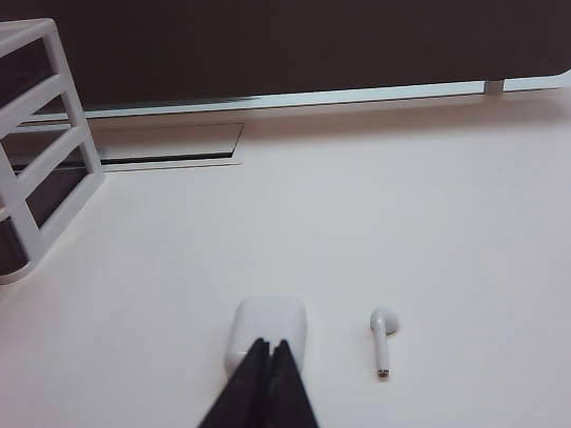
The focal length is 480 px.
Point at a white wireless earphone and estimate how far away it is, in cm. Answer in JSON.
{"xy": [383, 318], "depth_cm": 29.2}
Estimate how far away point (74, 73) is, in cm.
58.1
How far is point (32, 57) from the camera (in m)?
0.404
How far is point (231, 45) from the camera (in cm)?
56.4
